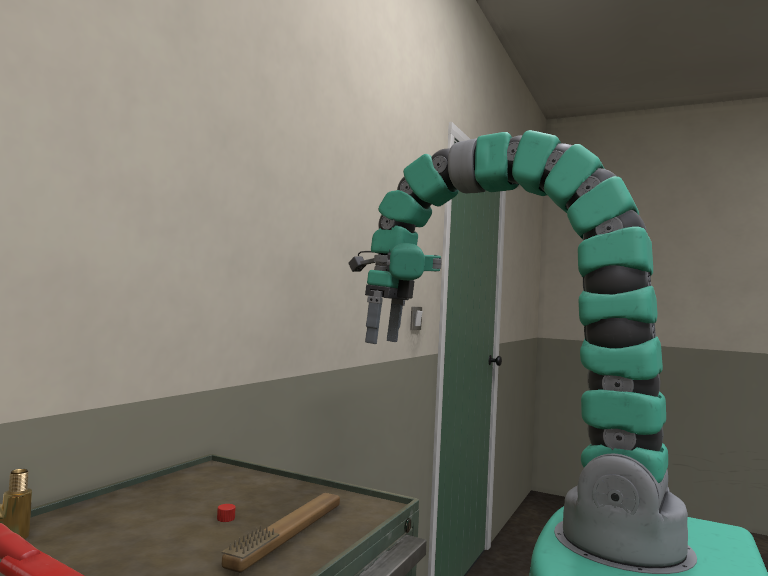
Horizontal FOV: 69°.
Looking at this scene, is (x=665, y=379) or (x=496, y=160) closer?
(x=496, y=160)

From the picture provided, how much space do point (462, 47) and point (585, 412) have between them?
203.1cm

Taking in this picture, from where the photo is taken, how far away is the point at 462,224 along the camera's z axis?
249.1cm

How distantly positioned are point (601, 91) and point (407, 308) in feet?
7.91

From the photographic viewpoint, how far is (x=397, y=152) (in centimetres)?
186.6

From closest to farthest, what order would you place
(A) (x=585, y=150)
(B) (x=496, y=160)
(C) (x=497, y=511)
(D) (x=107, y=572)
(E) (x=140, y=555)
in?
(D) (x=107, y=572) → (E) (x=140, y=555) → (A) (x=585, y=150) → (B) (x=496, y=160) → (C) (x=497, y=511)

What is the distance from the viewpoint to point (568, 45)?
2.94 metres

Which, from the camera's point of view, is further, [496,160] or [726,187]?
[726,187]

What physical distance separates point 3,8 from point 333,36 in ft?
2.89

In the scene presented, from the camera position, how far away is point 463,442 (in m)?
2.60

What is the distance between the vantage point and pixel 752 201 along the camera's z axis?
3.50 metres

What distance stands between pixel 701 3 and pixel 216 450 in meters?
2.74

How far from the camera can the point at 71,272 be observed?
0.85 metres

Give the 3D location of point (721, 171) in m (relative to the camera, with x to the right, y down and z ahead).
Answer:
(2.168, -0.748, 3.579)

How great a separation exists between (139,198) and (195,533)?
21.74 inches

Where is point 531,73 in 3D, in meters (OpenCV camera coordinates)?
(0.877, -1.275, 3.312)

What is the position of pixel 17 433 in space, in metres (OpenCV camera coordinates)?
(-0.519, 0.206, 0.789)

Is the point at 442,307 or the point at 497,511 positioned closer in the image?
the point at 442,307

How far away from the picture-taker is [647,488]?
71.7 cm

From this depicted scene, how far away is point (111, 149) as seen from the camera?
0.91 m

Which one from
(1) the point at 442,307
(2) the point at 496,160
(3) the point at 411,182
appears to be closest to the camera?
(2) the point at 496,160

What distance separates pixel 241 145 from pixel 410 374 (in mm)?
1113

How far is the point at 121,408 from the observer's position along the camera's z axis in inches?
37.03
